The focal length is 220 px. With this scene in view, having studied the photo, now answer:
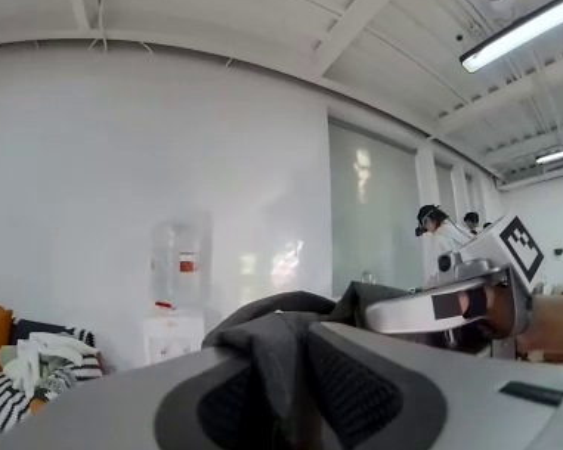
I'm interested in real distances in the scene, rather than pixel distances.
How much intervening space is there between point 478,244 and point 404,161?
276.2 centimetres

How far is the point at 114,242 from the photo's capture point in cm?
114.9

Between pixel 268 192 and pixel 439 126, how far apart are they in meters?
2.474

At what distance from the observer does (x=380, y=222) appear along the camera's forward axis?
211.7 centimetres

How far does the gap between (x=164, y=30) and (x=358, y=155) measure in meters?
2.038

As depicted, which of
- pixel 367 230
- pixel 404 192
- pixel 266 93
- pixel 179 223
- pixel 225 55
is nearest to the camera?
pixel 179 223

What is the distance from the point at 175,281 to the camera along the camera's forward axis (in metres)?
1.021

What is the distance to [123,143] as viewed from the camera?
1245mm

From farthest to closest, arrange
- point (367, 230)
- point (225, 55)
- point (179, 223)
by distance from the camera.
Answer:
point (367, 230) > point (225, 55) > point (179, 223)

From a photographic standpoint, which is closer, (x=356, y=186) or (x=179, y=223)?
(x=179, y=223)

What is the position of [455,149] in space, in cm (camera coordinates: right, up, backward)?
(261.0, 113.3, -273.5)

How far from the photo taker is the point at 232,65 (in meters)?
1.647

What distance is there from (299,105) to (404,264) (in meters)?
1.916

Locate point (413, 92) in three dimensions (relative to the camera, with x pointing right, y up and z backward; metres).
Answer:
(1.396, 1.421, -1.956)

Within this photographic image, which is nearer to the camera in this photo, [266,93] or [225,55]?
[225,55]

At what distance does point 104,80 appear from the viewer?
48.17 inches

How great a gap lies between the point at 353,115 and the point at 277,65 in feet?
3.126

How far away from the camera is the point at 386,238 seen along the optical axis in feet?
6.954

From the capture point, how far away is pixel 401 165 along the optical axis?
2.446 m

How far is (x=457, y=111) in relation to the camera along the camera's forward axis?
6.833 feet

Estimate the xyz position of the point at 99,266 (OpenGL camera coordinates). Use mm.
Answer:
(-1066, -244, -1092)

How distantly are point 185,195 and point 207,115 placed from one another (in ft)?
2.084

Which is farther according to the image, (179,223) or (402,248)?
(402,248)
